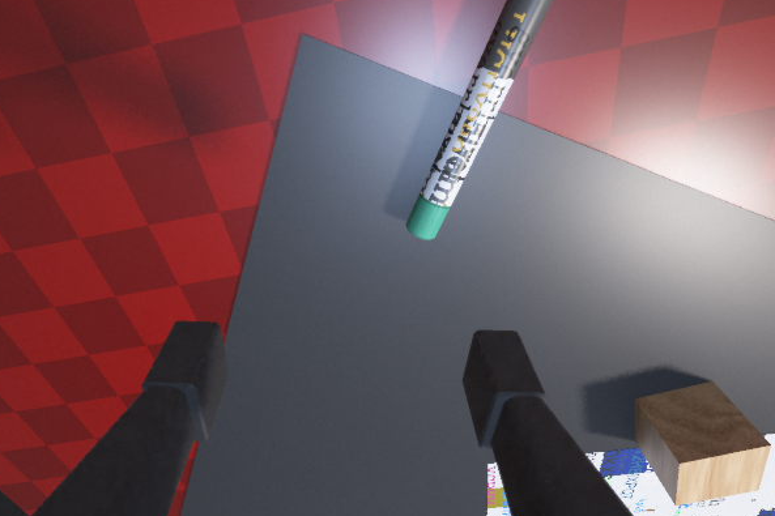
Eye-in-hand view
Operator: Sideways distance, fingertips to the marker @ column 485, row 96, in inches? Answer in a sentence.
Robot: Taken left-right from the claw, the marker @ column 485, row 96 is located 1.6 inches right.
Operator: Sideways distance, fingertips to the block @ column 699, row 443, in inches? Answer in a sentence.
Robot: Taken left-right from the claw, the block @ column 699, row 443 is located 6.2 inches right.
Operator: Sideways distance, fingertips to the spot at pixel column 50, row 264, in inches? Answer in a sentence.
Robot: Taken left-right from the claw, the spot at pixel column 50, row 264 is located 4.8 inches left.
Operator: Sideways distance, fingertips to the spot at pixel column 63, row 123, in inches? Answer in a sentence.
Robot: Taken left-right from the claw, the spot at pixel column 63, row 123 is located 3.8 inches left.
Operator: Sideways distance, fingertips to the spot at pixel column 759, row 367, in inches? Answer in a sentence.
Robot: Taken left-right from the claw, the spot at pixel column 759, row 367 is located 7.8 inches right.
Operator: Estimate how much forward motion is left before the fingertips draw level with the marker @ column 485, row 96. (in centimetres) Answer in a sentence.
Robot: To be level with the marker @ column 485, row 96, the gripper must still advance 6.5 centimetres.
